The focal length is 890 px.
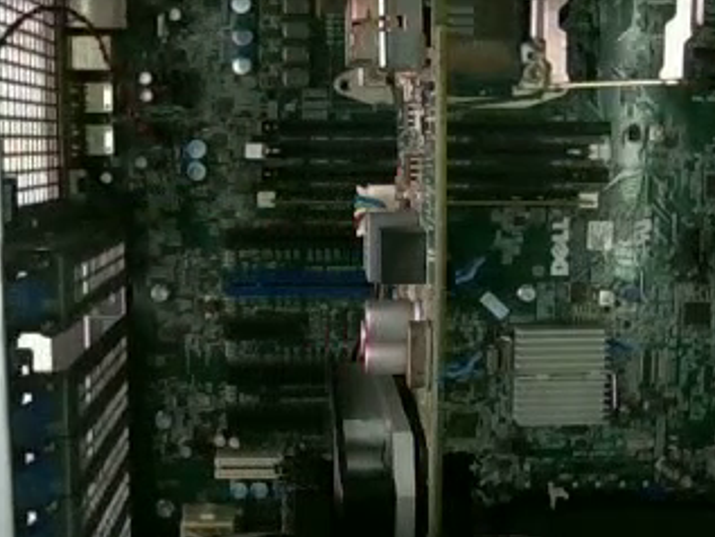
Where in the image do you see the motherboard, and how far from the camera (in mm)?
(623,213), 400 mm

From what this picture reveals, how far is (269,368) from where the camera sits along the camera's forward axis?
0.403 metres

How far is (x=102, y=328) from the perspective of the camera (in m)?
0.346

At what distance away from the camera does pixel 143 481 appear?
0.409 metres

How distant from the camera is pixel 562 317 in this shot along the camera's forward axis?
40.6cm

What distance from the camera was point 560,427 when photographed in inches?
16.27

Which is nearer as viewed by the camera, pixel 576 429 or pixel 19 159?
pixel 19 159

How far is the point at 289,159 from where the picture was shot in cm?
38.7

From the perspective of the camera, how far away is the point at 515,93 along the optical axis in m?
0.389

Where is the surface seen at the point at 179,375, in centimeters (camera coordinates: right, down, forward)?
(-8.1, 4.8, 40.3)

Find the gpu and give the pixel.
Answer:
[429,235]

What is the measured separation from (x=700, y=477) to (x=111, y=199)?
297 mm

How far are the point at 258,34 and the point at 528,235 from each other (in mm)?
149

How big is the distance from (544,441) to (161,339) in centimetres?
18.1

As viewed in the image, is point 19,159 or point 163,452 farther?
point 163,452

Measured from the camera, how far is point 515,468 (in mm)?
416

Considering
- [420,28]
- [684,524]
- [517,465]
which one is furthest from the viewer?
[517,465]

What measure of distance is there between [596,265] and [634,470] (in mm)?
98

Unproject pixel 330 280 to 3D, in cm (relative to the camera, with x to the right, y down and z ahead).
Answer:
(-1.2, 0.5, 39.7)
